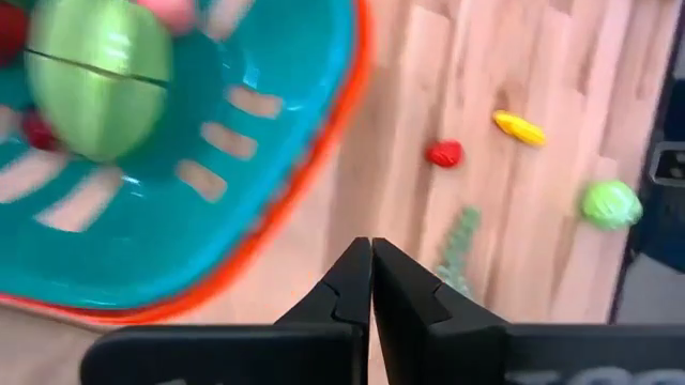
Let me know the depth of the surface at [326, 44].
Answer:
0.143 metres.
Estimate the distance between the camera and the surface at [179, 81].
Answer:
0.197 metres.
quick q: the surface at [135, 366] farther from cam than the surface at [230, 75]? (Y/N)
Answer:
N.
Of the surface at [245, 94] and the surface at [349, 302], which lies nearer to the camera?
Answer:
The surface at [349, 302].
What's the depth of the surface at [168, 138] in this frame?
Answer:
0.199 metres.
